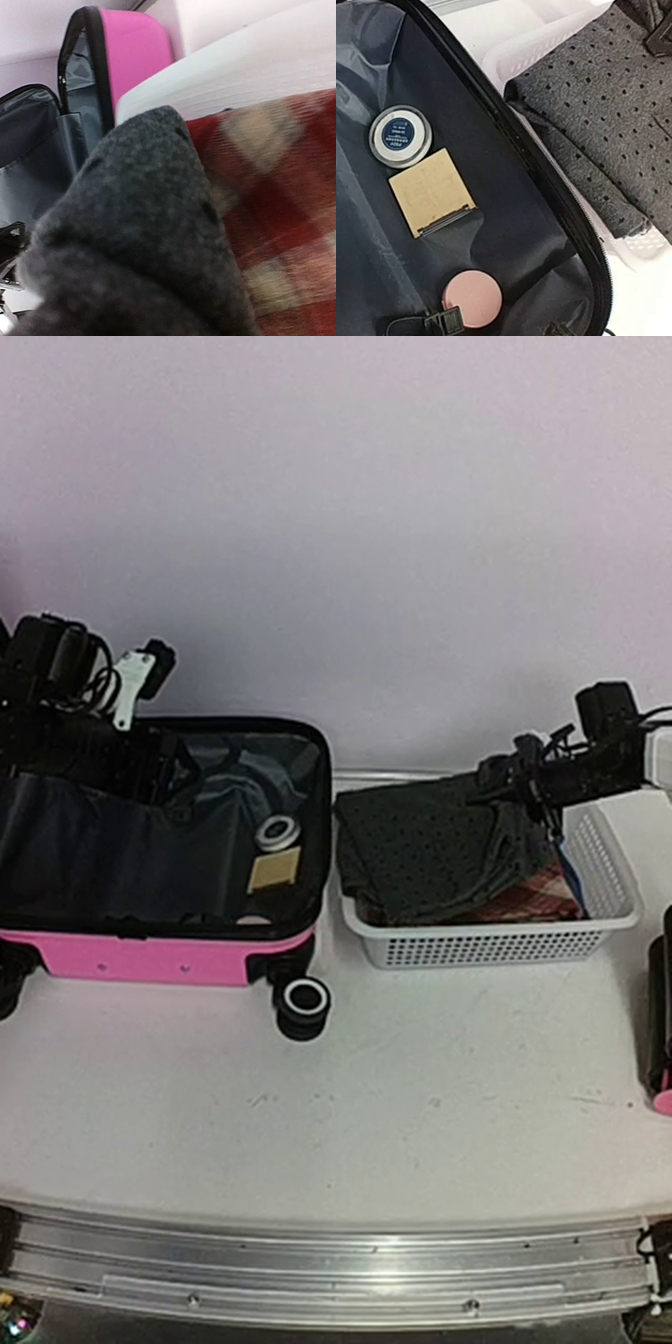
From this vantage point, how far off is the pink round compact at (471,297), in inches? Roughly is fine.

Around 13 in.

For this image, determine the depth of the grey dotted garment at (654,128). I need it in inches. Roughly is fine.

Around 13 in.

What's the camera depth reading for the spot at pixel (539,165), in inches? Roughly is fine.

Around 12 in.

